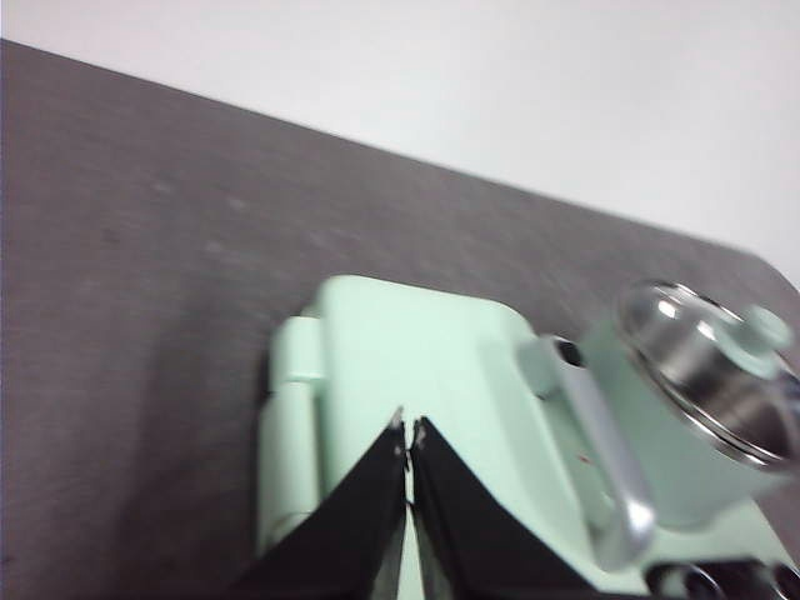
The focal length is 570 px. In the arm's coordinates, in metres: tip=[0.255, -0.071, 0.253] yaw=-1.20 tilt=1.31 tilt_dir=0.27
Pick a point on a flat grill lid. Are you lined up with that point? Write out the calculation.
Flat grill lid: at (413, 363)
Spot straight below the gripper: below the image
Offset right in the image ≈ 0.052 m
Offset up in the image ≈ 0.174 m
Image right, in the arm's axes = (cos(yaw), sin(yaw)) = (cos(-1.20), sin(-1.20)) = (0.362, -0.932)
Image up, in the arm's axes = (-sin(yaw), cos(yaw)) = (0.932, 0.362)
Move = offset right · image right + offset up · image up = 0.052 · (0.362, -0.932) + 0.174 · (0.932, 0.362) = (0.181, 0.015) m
Goal = tip + move = (0.255, -0.071) + (0.181, 0.015) = (0.436, -0.056) m
Distance to move = √(0.181² + 0.015²) = 0.182 m
Lined up (within 0.02 m)? 0.182 ≥ 0.02, so no
